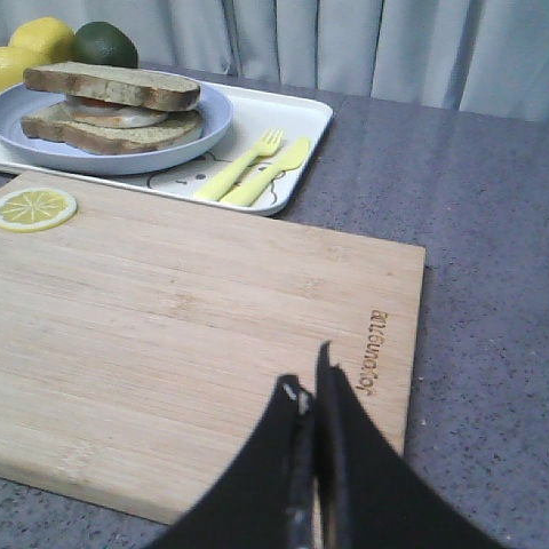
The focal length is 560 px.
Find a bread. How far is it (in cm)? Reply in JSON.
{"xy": [111, 85], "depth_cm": 50.0}
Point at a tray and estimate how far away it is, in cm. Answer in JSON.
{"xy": [309, 113], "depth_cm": 65.1}
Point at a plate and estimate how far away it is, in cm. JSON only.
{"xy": [212, 120], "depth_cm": 57.0}
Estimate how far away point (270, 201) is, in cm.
47.9
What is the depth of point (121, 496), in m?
0.247
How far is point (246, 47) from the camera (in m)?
0.734
